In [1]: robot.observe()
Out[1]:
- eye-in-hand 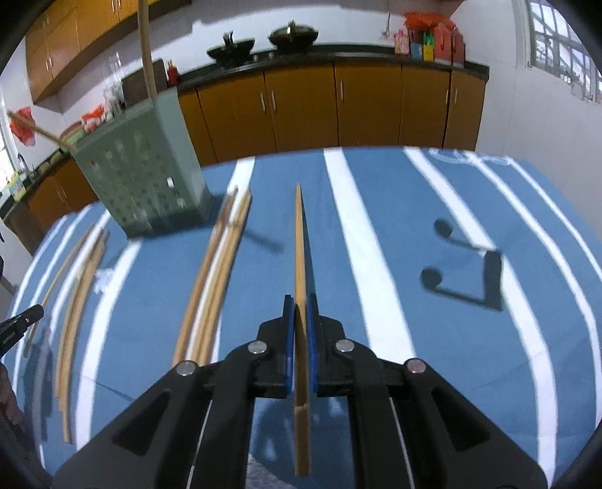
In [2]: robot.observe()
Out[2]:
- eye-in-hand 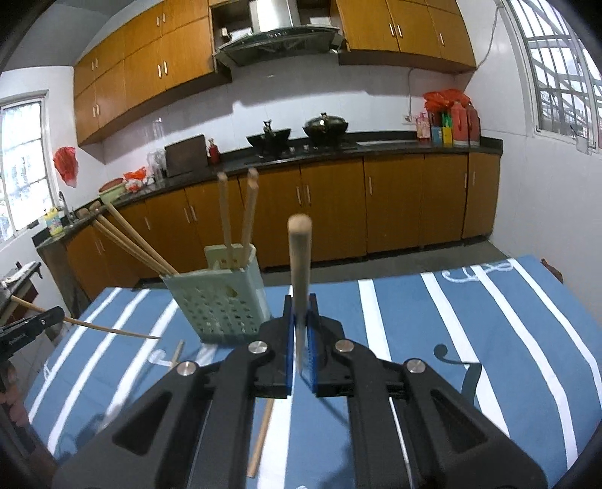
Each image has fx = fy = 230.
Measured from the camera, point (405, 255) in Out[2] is 156.4 cm away.
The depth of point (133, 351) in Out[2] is 31.3 cm.
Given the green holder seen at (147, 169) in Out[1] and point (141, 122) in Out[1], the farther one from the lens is the green holder seen at (147, 169) in Out[1].
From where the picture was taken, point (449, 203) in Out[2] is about 135.5 cm away.
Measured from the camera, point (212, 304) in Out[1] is 16.6 cm away.
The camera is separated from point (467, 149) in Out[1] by 133.9 cm.
